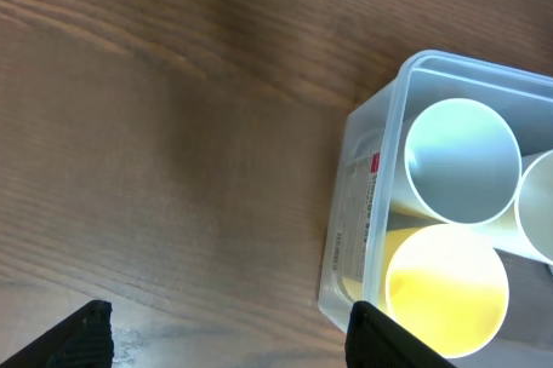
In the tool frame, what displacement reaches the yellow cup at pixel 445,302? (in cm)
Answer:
Right by 13.7 cm, down by 9.8 cm, forward by 11.2 cm
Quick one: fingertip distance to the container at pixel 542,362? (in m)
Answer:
About 0.368 m
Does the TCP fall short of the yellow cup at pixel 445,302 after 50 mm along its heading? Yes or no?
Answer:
Yes
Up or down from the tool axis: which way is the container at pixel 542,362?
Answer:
Down
